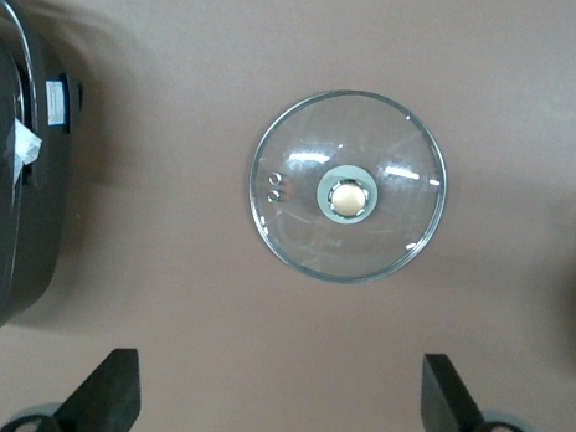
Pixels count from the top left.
Give me the width of the lid, please.
A. 9.6 inches B. 21.8 inches C. 14.5 inches D. 32.9 inches

A. 9.6 inches

What distance is the lid from the camera at?
A. 14.9 inches B. 23.9 inches C. 9.3 inches

B. 23.9 inches

